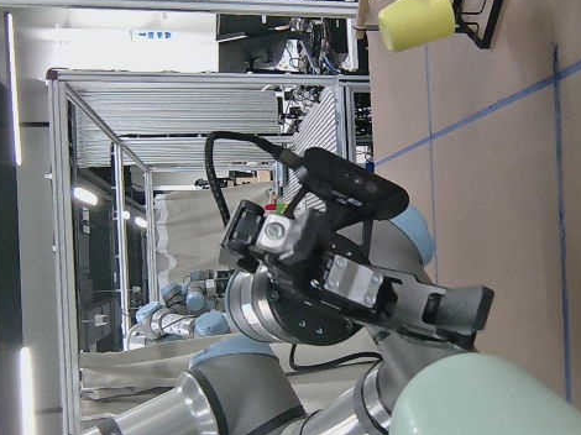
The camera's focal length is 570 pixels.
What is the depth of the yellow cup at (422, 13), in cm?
71.2
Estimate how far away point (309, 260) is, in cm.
36.7
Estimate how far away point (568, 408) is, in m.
0.168
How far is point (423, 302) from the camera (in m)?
0.397
